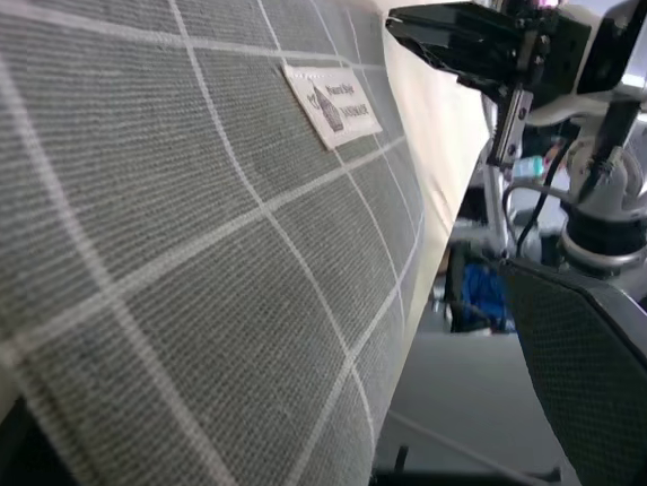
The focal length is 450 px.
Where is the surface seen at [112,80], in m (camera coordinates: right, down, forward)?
(-0.036, -0.028, 0.075)

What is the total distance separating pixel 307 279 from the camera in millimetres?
102

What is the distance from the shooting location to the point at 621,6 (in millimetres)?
204

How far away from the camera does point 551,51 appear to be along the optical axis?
0.214 m

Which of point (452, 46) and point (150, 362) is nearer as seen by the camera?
point (150, 362)

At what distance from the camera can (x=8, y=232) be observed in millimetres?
62

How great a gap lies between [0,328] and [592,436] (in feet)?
0.289

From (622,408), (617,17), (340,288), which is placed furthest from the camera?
(617,17)

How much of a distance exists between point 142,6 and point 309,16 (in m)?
0.078

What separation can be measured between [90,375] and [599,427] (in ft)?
0.257

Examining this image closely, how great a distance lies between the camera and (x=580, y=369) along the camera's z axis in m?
0.073

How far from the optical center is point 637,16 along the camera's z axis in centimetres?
19.4

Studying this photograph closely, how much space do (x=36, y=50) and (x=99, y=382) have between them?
0.172 ft

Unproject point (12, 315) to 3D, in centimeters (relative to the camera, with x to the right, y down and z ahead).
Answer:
(-4.4, 1.0, 6.2)

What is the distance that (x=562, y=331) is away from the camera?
0.078 m

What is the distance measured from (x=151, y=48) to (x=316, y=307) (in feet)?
0.207

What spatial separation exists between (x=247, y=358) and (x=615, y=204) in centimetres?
33.0

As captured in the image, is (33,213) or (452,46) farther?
(452,46)

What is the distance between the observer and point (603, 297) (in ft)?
0.249

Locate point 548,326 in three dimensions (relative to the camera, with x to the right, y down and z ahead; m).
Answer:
(0.040, 0.015, 0.080)

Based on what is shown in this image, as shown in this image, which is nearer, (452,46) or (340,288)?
(340,288)

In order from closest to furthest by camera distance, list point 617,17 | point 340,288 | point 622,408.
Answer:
1. point 622,408
2. point 340,288
3. point 617,17

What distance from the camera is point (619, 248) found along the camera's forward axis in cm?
34.2
